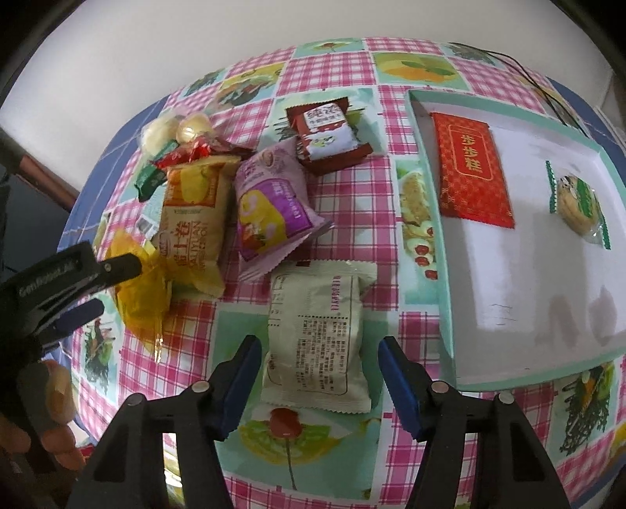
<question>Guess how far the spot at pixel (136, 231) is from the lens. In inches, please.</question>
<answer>8.7in</answer>
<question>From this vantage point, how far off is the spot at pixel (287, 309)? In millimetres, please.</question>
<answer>119mm</answer>
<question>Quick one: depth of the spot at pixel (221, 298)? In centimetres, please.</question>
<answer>16.4cm</answer>
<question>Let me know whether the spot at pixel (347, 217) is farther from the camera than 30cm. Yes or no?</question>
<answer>No</answer>
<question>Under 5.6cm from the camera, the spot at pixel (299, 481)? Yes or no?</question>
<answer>No</answer>
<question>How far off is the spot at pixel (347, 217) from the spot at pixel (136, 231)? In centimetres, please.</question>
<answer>24.0cm</answer>
